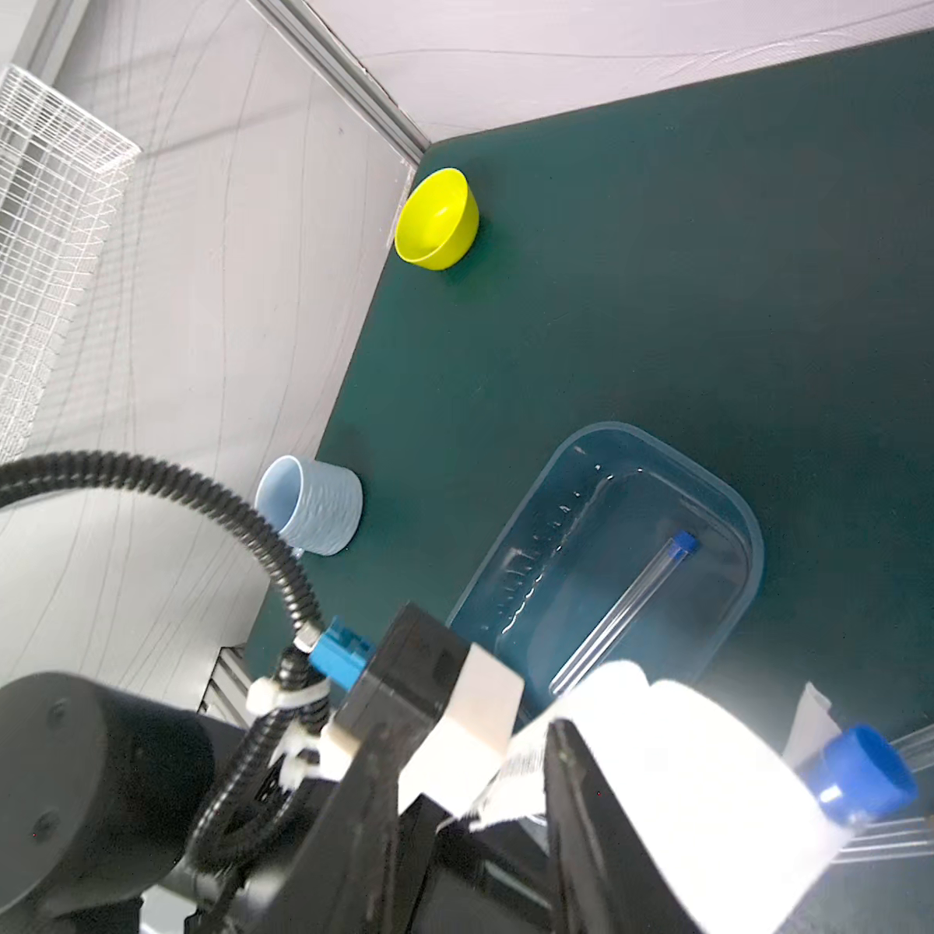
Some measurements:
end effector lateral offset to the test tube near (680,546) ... 160 millimetres right.
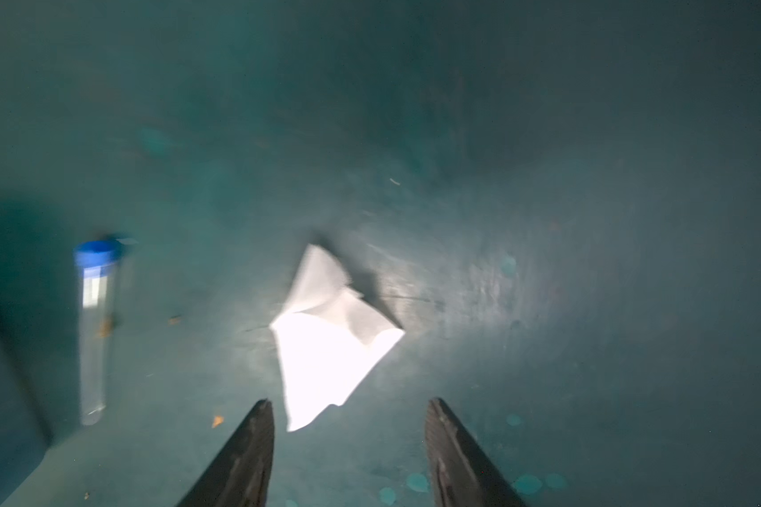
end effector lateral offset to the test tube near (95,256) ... 163 millimetres left.
